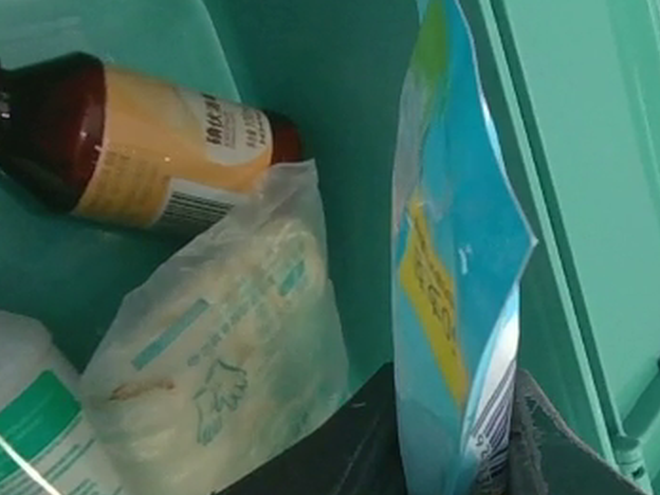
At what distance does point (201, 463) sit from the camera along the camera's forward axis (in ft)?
0.731

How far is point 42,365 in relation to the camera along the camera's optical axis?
223 mm

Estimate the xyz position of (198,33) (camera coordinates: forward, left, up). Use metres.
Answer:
(0.285, 0.041, 0.070)

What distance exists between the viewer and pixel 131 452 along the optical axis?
21.1 cm

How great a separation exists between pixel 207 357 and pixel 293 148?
0.074 meters

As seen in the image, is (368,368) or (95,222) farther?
(368,368)

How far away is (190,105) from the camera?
0.242m

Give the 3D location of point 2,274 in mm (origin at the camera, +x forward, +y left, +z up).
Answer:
(256, 91, -8)

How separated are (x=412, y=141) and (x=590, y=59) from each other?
0.637 feet

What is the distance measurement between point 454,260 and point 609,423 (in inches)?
5.44

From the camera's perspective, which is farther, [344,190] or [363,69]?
[344,190]

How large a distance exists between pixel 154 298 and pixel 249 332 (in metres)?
0.029

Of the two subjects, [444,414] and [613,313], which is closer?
[444,414]

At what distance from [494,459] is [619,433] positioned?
12.7 centimetres

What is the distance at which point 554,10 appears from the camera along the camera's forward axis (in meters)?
0.264

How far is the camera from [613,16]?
29.2 cm

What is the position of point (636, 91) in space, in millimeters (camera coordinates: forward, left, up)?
(304, -118, 60)

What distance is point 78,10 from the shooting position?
0.267 m

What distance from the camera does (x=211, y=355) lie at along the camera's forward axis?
21.6cm

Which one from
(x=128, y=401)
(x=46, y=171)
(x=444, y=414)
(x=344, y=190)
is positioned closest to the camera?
(x=444, y=414)

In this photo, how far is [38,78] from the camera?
23.0 centimetres

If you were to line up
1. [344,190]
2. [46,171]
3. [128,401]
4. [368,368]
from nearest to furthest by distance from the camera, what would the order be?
[128,401] → [46,171] → [344,190] → [368,368]

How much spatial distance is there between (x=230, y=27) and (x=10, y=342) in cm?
12.2
